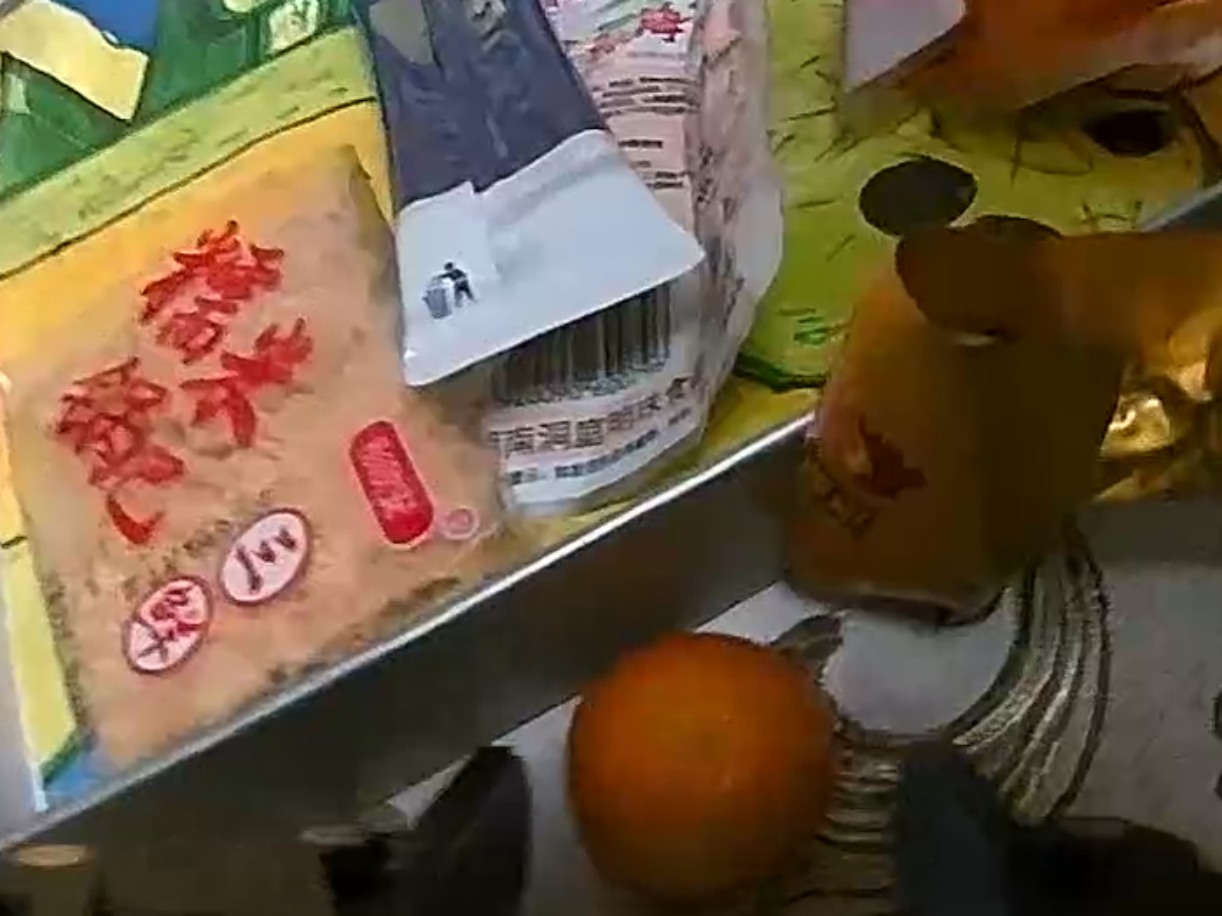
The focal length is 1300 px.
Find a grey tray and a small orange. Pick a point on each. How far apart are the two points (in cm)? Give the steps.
Grey tray: at (528, 607), depth ≈ 15.7 cm
Small orange: at (703, 764), depth ≈ 14.9 cm
Difference in the image plane ≈ 2.8 cm
Depth difference = 15.7 - 14.9 = 0.8 cm
Total distance = √(difference in the image plane² + depth difference²) = √(2.8² + 0.8²) = 2.9 cm
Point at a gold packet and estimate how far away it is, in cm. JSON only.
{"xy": [1053, 371], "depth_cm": 13.8}
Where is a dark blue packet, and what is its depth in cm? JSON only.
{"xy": [493, 161], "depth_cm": 20.8}
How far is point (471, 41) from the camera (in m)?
0.245
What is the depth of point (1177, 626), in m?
0.167
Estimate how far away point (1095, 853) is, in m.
0.101
